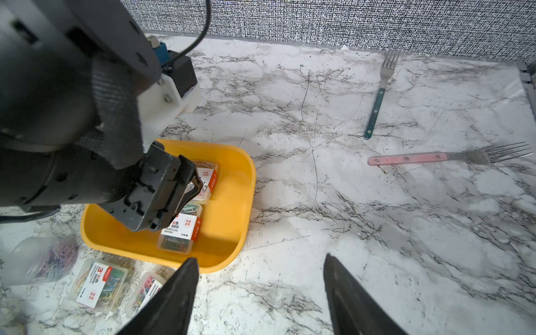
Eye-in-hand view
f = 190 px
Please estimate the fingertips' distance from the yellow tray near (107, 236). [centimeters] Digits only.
30.9
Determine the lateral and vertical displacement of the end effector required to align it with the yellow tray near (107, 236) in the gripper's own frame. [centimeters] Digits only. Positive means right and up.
(-23.7, -13.5)
